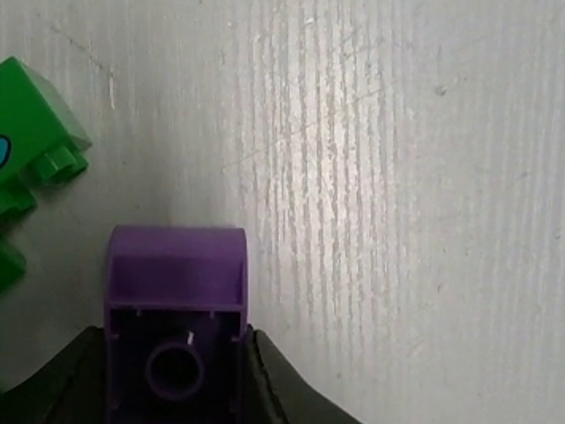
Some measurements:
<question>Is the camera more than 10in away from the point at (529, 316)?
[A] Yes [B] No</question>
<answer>B</answer>
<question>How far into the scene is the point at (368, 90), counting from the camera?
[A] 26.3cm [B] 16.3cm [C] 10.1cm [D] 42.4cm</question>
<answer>B</answer>
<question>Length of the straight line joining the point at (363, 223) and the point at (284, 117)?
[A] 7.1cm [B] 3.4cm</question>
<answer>B</answer>
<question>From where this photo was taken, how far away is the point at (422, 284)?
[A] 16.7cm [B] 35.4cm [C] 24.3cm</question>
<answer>A</answer>
